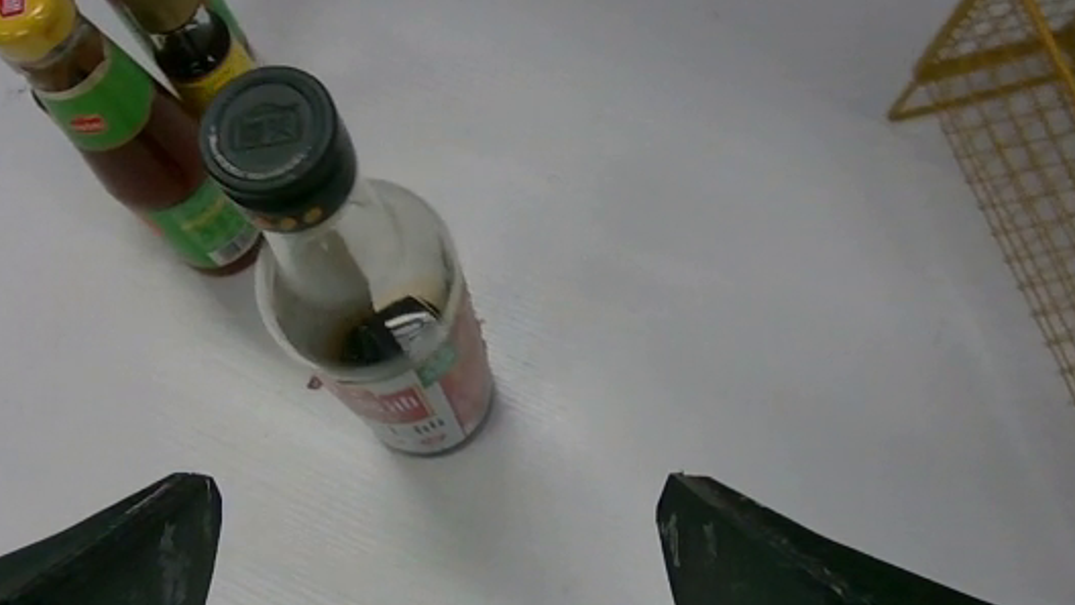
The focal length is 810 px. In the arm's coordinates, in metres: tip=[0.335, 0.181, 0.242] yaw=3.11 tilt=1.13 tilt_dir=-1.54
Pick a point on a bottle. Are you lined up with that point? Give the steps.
Bottle: at (363, 296)
Where the gripper would land, going straight down: (508, 561)
Error right in the image ≈ -0.030 m
Error up in the image ≈ 0.065 m
Image right, in the arm's axes = (cos(yaw), sin(yaw)) = (cos(3.11), sin(3.11)) = (-1.000, 0.032)
Image up, in the arm's axes = (-sin(yaw), cos(yaw)) = (-0.032, -1.000)
Move = error right × image right + error up × image up = -0.030 × (-1.000, 0.032) + 0.065 × (-0.032, -1.000) = (0.028, -0.066) m
Goal = tip + move = (0.335, 0.181) + (0.028, -0.066) = (0.363, 0.115) m
Distance to move = √(0.028² + (-0.066)²) = 0.072 m
Lined up (within 0.02 m)? 0.072 ≥ 0.02, so no
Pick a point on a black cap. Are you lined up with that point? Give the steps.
Black cap: at (275, 143)
Where the gripper would land, going straight down: (508, 561)
Error right in the image ≈ -0.033 m
Error up in the image ≈ 0.073 m
Image right, in the arm's axes = (cos(yaw), sin(yaw)) = (cos(3.11), sin(3.11)) = (-1.000, 0.032)
Image up, in the arm's axes = (-sin(yaw), cos(yaw)) = (-0.032, -1.000)
Move = error right × image right + error up × image up = -0.033 × (-1.000, 0.032) + 0.073 × (-0.032, -1.000) = (0.031, -0.074) m
Goal = tip + move = (0.335, 0.181) + (0.031, -0.074) = (0.366, 0.107) m
Distance to move = √(0.031² + (-0.074)²) = 0.080 m
Lined up (within 0.02 m)? 0.080 ≥ 0.02, so no
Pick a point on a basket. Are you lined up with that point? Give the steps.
Basket: at (1004, 72)
Where the gripper would land, going straight down: (508, 561)
Error right in the image ≈ 0.258 m
Error up in the image ≈ 0.239 m
Image right, in the arm's axes = (cos(yaw), sin(yaw)) = (cos(3.11), sin(3.11)) = (-1.000, 0.032)
Image up, in the arm's axes = (-sin(yaw), cos(yaw)) = (-0.032, -1.000)
Move = error right × image right + error up × image up = 0.258 × (-1.000, 0.032) + 0.239 × (-0.032, -1.000) = (-0.266, -0.231) m
Goal = tip + move = (0.335, 0.181) + (-0.266, -0.231) = (0.069, -0.050) m
Distance to move = √((-0.266)² + (-0.231)²) = 0.352 m
Lined up (within 0.02 m)? 0.352 ≥ 0.02, so no
